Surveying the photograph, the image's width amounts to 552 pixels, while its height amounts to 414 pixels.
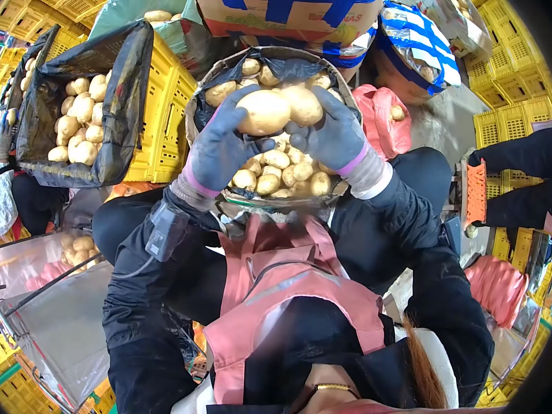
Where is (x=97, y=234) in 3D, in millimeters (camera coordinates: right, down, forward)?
(-311, 52, 273)

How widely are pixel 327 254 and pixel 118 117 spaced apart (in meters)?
0.566

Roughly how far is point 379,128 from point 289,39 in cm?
36.7

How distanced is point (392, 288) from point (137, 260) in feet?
3.629

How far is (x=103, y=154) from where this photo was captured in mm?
312

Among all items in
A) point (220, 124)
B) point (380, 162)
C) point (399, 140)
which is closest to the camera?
point (220, 124)

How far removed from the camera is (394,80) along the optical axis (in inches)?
23.50

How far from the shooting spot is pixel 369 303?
273 mm

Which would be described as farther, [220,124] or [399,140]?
[399,140]

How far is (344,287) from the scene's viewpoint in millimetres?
322

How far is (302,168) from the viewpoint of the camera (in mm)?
575

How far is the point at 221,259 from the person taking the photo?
1.500 feet

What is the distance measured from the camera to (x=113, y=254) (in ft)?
0.892

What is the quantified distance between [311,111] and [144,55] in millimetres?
412

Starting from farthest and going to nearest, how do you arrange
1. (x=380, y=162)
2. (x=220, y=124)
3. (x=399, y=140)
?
(x=399, y=140) > (x=380, y=162) > (x=220, y=124)

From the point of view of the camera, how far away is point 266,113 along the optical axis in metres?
0.235

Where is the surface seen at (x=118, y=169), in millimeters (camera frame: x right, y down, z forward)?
(-328, -80, 352)

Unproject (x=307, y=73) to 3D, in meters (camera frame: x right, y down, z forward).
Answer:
(0.093, -0.360, 0.488)

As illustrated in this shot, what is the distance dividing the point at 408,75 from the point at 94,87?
1.049m

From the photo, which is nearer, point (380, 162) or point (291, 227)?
point (380, 162)

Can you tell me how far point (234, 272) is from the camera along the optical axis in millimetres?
448

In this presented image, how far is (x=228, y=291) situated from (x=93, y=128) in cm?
60.8
